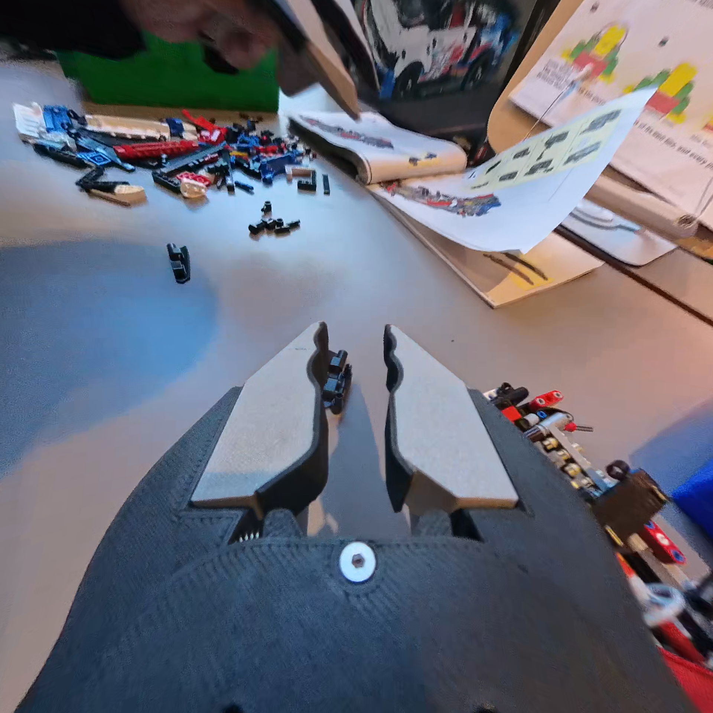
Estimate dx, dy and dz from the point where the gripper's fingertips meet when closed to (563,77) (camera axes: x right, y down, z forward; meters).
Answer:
(0.248, -0.319, 0.204)

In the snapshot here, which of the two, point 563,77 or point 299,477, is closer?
point 299,477

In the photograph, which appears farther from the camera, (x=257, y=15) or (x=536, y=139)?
(x=536, y=139)

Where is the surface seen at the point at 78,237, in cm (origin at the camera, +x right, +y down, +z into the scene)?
(-23.8, -10.2, 25.6)

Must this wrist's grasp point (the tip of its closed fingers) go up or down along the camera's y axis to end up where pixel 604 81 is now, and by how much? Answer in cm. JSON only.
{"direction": "up", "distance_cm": 29.6}

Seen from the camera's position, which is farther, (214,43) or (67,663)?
(214,43)

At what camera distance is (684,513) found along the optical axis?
0.19 meters

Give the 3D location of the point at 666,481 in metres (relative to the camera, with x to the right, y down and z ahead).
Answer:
(0.212, 0.085, 0.204)

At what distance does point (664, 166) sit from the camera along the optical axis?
0.32 meters

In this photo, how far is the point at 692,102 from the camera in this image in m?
0.30

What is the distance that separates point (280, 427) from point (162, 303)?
0.668 ft

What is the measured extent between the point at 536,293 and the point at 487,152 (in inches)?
13.95

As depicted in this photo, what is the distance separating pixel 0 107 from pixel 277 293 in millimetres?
470

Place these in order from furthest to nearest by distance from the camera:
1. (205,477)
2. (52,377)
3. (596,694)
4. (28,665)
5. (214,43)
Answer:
(214,43) → (52,377) → (28,665) → (205,477) → (596,694)

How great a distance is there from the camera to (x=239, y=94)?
1.568 ft

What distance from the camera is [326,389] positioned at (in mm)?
197

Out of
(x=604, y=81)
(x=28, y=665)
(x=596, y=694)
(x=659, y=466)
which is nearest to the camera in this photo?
(x=596, y=694)

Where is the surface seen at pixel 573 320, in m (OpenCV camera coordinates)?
(0.216, -0.036, 0.298)

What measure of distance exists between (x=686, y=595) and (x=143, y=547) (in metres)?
0.17

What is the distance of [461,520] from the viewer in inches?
2.48

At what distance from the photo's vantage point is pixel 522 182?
336 mm

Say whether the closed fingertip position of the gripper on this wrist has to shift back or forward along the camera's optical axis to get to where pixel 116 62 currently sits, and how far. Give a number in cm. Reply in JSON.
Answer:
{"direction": "forward", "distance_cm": 24.3}

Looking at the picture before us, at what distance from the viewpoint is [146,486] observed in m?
0.07

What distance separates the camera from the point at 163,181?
1.039 ft

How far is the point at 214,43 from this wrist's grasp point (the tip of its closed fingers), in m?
0.30

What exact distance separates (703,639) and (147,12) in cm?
50.0

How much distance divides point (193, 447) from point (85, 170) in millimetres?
413
